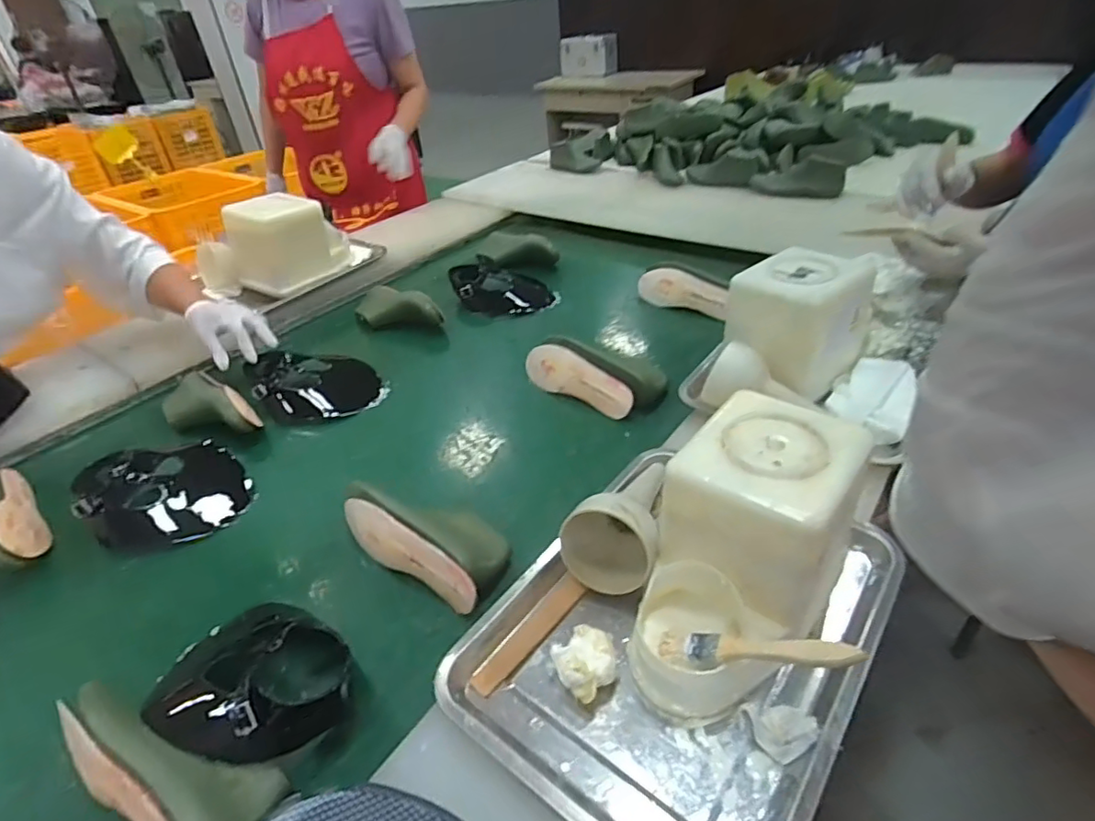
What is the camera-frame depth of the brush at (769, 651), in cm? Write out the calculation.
Edge pixels: (658, 651), (864, 651)
Real size parallel to the image plane ≈ 15.1 cm
Apparent size = 864 − 658 = 206 px
Focal length ≈ 580 px
Distance from the camera = focal length × real size ÷ apparent size = 580 × 15.1 ÷ 206 = 42.5 cm
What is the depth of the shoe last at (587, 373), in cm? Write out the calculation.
Edge pixels: (525, 360), (662, 399)
Real size parallel to the image plane ≈ 22.8 cm
Apparent size = √((662 − 525)² + (399 − 360)²) = 142 px
Distance from the camera = focal length × real size ÷ apparent size = 580 × 22.8 ÷ 142 = 93.1 cm
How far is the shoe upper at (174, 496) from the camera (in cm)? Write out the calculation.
Edge pixels: (72, 508), (255, 487)
Real size parallel to the image plane ≈ 24.4 cm
Apparent size = √((255 − 72)² + (508 − 487)²) = 184 px
Distance from the camera = focal length × real size ÷ apparent size = 580 × 24.4 ÷ 184 = 76.9 cm
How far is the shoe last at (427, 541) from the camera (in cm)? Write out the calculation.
Edge pixels: (348, 489), (497, 582)
Real size parallel to the image plane ≈ 20.4 cm
Apparent size = √((497 − 348)² + (582 − 489)²) = 176 px
Distance from the camera = focal length × real size ÷ apparent size = 580 × 20.4 ÷ 176 = 67.2 cm
